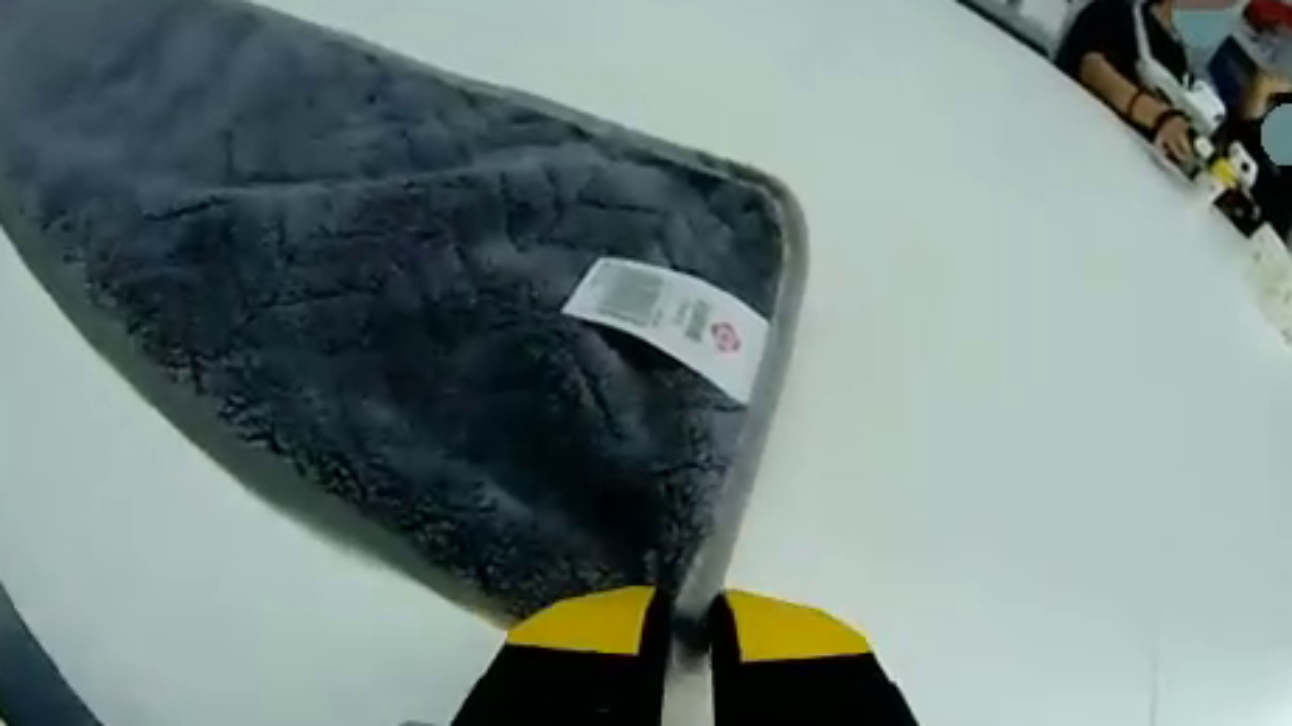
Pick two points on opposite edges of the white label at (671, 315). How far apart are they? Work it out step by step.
Physical size ≈ 4.9 cm
Endpoints: (590, 274), (760, 360)
Apparent size = √((760 − 590)² + (360 − 274)²) = 191 px
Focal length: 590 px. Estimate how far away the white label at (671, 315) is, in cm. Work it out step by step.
Distance = focal length × physical size ÷ apparent size = 590 × 4.9 ÷ 191 = 15.1 cm
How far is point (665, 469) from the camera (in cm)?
12.4
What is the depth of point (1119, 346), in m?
0.266
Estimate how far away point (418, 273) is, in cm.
13.6
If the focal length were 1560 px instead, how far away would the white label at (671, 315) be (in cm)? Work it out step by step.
Distance = focal length × physical size ÷ apparent size = 1560 × 4.9 ÷ 191 = 40.0 cm
